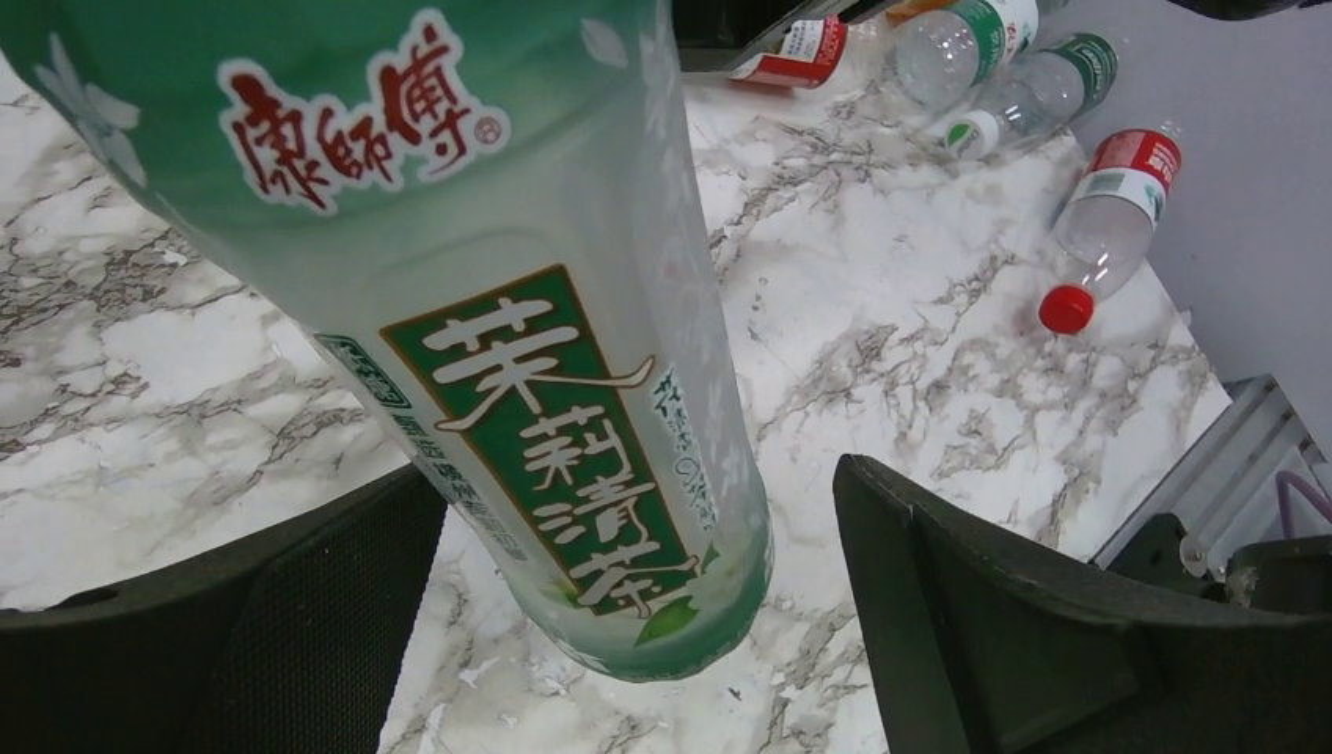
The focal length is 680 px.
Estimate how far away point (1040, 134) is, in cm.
51.0
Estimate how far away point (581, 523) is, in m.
0.112
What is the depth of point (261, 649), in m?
0.082
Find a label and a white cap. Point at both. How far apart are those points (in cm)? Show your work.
Label: pixel (1134, 161), depth ~ 51.0 cm
White cap: pixel (973, 129), depth ~ 46.6 cm
Gap in the image plane ~ 14.3 cm
Depth gap = 51.0 - 46.6 = 4.4 cm
Straight-line distance = sqrt(gap in the image plane**2 + depth gap**2) = sqrt(14.3**2 + 4.4**2) = 15.0 cm
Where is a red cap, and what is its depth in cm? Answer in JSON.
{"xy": [1065, 307], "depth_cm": 46.5}
